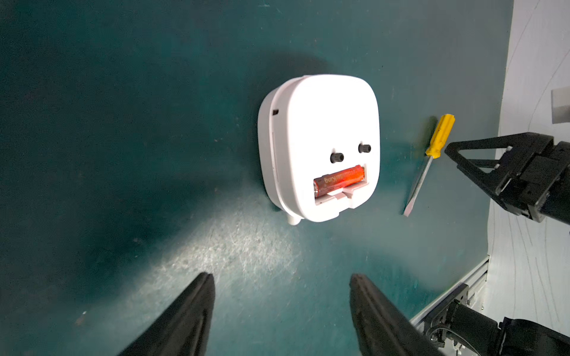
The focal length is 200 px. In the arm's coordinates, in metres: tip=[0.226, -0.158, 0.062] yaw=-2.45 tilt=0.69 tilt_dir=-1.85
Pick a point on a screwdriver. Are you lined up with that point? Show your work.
Screwdriver: at (440, 136)
Going straight down, the gripper lands at: (240, 244)
Offset right in the picture: about 0.293 m
Offset up in the picture: about 0.078 m
Picture right, in the arm's axes = (cos(yaw), sin(yaw)) = (cos(-2.45), sin(-2.45)) = (-0.770, -0.638)
Picture up, in the arm's axes = (-sin(yaw), cos(yaw)) = (0.638, -0.770)
Move = offset right * picture right + offset up * picture up = 0.293 * (-0.770, -0.638) + 0.078 * (0.638, -0.770) = (-0.176, -0.247) m
Goal = tip + move = (0.226, -0.158) + (-0.176, -0.247) = (0.050, -0.405) m
Distance to move = sqrt((-0.176)^2 + (-0.247)^2) = 0.303 m
Lined up (within 0.02 m)? 0.303 >= 0.02, so no
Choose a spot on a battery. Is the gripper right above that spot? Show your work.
Battery: at (331, 182)
Going straight down, the gripper lands at: (240, 244)
Offset right in the picture: about 0.051 m
Offset up in the picture: about 0.041 m
Picture right, in the arm's axes = (cos(yaw), sin(yaw)) = (cos(-2.45), sin(-2.45)) = (-0.770, -0.638)
Picture up, in the arm's axes = (-sin(yaw), cos(yaw)) = (0.638, -0.770)
Move = offset right * picture right + offset up * picture up = 0.051 * (-0.770, -0.638) + 0.041 * (0.638, -0.770) = (-0.013, -0.064) m
Goal = tip + move = (0.226, -0.158) + (-0.013, -0.064) = (0.213, -0.222) m
Distance to move = sqrt((-0.013)^2 + (-0.064)^2) = 0.065 m
Lined up (within 0.02 m)? 0.065 >= 0.02, so no
